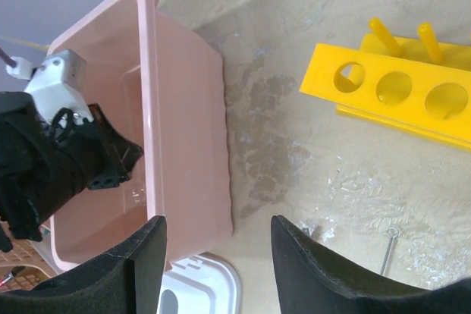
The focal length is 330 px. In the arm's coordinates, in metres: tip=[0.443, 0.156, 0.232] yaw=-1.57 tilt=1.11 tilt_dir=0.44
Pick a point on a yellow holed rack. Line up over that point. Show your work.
Yellow holed rack: at (450, 92)
Going straight down, the gripper lands at: (365, 212)
Error right in the picture ≈ 0.078 m
Error up in the picture ≈ 0.076 m
Picture right, in the arm's axes = (cos(yaw), sin(yaw)) = (cos(-1.57), sin(-1.57)) = (0.001, -1.000)
Picture up, in the arm's axes = (-sin(yaw), cos(yaw)) = (1.000, 0.001)
Move = error right · picture right + error up · picture up = 0.078 · (0.001, -1.000) + 0.076 · (1.000, 0.001) = (0.076, -0.078) m
Target = tip + move = (0.443, 0.156) + (0.076, -0.078) = (0.519, 0.078) m
Length of the move = √(0.076² + (-0.078)²) = 0.109 m
Lined up before moving (within 0.02 m)? 0.109 ≥ 0.02, so no
